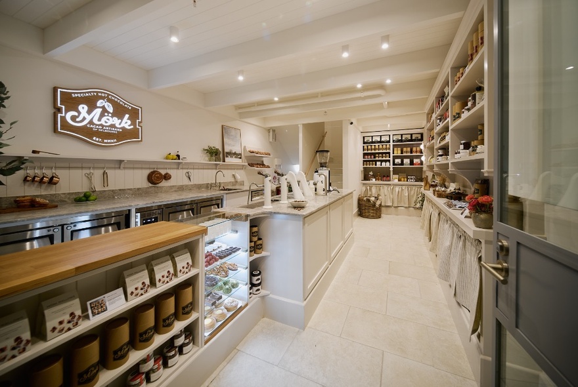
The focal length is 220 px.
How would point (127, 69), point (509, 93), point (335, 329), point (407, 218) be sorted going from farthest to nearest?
point (407, 218)
point (127, 69)
point (335, 329)
point (509, 93)

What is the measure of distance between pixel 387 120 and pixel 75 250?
7.08 meters

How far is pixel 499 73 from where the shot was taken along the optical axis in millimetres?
922

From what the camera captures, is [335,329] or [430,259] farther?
[430,259]

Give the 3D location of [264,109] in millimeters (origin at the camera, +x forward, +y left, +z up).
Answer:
(5430, 613, 2099)

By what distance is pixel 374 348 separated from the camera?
5.66 ft

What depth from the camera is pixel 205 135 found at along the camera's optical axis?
4797 mm

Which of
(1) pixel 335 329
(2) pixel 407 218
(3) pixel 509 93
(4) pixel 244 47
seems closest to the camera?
(3) pixel 509 93

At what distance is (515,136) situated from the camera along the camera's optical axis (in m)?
0.92

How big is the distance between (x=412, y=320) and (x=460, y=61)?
285cm

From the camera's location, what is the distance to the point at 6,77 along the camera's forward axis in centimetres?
238

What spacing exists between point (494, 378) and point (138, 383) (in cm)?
164

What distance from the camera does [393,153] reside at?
7.01 meters

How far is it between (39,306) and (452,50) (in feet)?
12.6

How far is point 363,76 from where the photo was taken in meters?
3.30

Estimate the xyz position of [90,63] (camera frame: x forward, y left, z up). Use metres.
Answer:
(2.91, 2.65, 1.74)

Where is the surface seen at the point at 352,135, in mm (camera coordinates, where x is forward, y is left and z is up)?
(6105, -1773, 1626)

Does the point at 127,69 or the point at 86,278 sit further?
the point at 127,69

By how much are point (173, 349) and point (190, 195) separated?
9.07 feet

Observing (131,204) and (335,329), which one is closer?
(335,329)

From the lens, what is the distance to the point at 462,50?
2254mm

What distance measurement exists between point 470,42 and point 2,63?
4.74 metres

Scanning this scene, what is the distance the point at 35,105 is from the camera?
2562 mm
